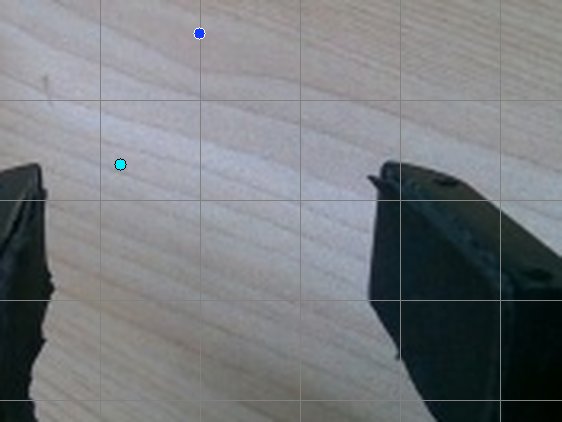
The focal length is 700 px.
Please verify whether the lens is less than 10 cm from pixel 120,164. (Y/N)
N
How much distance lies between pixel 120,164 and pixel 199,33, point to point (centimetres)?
4.3 cm
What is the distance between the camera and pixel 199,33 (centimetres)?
18.1 cm
